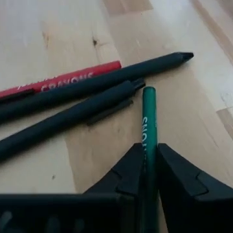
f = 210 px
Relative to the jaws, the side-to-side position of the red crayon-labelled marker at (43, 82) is 0.050 metres to the left.
